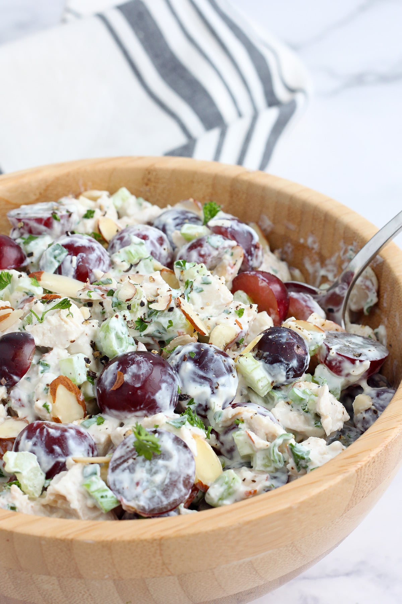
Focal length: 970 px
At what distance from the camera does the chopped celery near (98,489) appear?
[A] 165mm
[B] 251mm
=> B
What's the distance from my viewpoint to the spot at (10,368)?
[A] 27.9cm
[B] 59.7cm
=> A
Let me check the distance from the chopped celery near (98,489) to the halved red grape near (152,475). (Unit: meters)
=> 0.014m.
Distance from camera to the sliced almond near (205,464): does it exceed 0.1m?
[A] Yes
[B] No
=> A
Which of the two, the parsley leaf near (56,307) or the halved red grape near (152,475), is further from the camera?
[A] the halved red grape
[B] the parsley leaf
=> B
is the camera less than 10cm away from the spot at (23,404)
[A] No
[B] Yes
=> A
